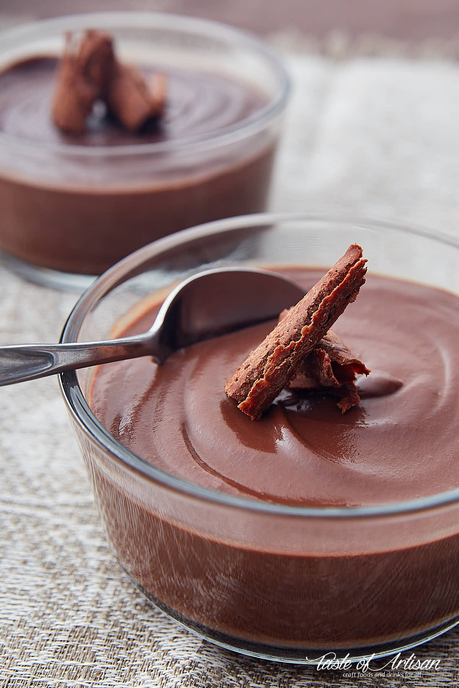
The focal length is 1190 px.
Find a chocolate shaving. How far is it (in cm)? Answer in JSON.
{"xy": [297, 336], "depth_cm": 25.6}
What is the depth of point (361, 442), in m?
0.255
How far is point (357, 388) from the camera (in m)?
0.266
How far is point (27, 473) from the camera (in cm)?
31.0
